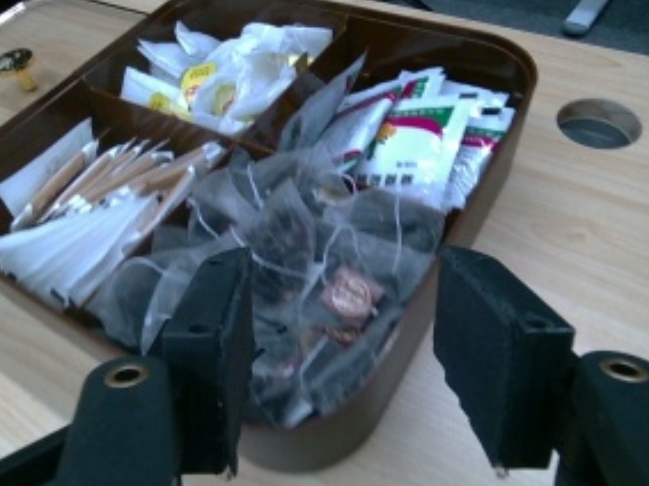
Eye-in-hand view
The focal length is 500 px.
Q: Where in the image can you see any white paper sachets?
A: (x=65, y=244)
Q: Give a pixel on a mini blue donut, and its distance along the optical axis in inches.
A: not in view
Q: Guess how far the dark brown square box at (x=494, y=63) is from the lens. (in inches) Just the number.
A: 11.5
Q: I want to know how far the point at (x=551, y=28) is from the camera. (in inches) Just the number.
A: 59.3
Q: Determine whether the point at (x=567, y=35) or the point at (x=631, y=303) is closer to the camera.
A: point at (x=631, y=303)
